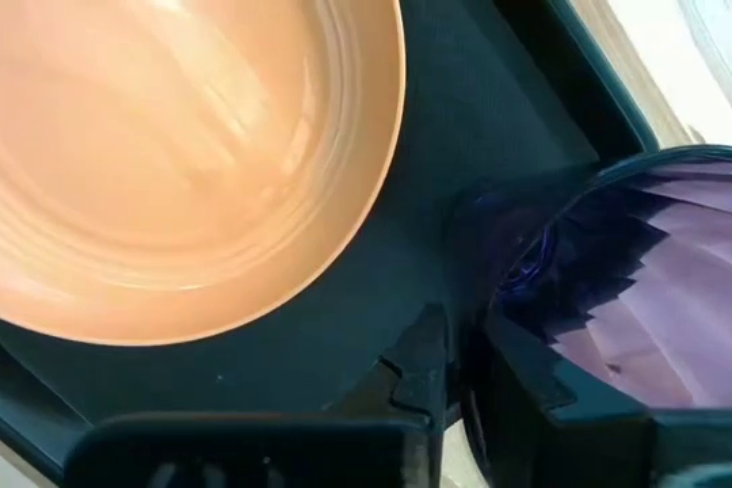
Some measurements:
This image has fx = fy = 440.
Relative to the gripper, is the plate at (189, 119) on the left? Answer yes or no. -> Yes
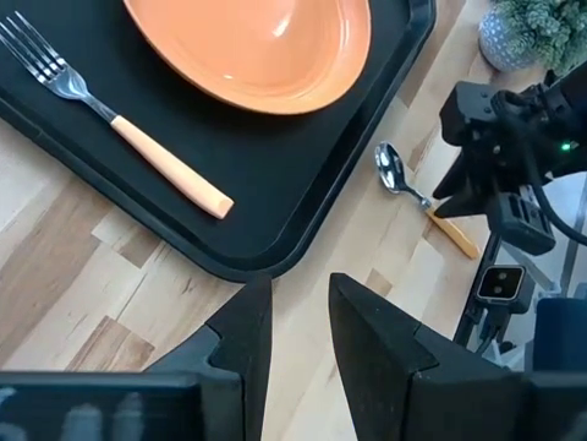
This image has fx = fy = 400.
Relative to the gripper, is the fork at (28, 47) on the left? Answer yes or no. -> Yes
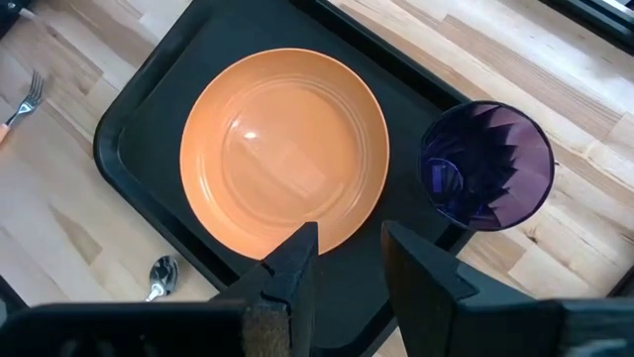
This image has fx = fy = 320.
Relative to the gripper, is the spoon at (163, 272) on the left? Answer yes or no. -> Yes
